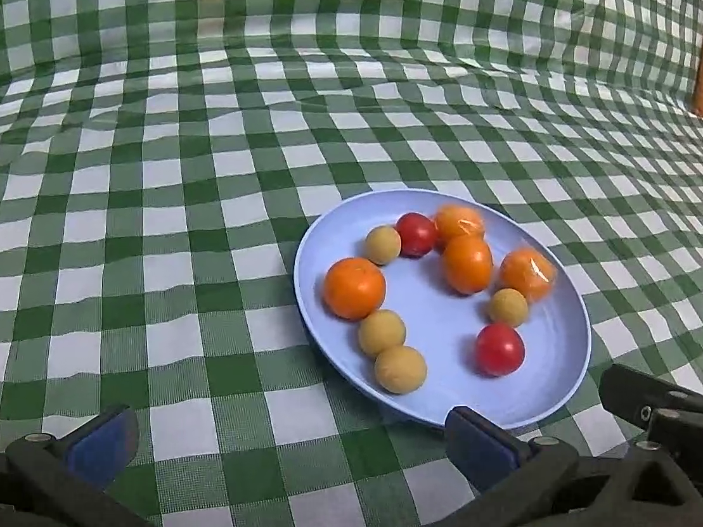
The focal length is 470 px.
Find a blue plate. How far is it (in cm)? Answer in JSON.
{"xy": [442, 320], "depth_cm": 29.5}
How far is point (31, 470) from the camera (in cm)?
7.5
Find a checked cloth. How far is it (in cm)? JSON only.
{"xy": [175, 66], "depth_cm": 50.1}
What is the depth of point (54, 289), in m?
0.286
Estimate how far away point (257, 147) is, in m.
0.405
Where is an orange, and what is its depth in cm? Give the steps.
Position in the image: (355, 283)
Endpoints: (327, 307), (378, 268)
Span in pixels = √((378 − 327)² + (307 − 268)²) = 64 px
Real span ≈ 3.8 cm
Distance = focal length × real span / span in pixels = 470 × 3.8 / 64 = 27.9 cm
